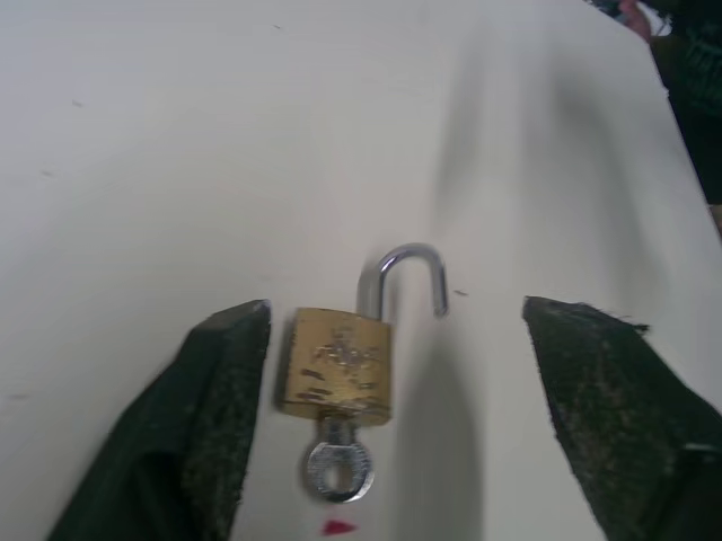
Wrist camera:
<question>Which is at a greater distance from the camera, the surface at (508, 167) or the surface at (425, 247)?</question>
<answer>the surface at (508, 167)</answer>
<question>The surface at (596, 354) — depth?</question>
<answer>approx. 73 mm</answer>
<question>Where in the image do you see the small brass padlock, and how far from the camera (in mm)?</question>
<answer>(337, 360), 103 mm</answer>
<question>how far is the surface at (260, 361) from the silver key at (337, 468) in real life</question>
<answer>approx. 31 mm</answer>
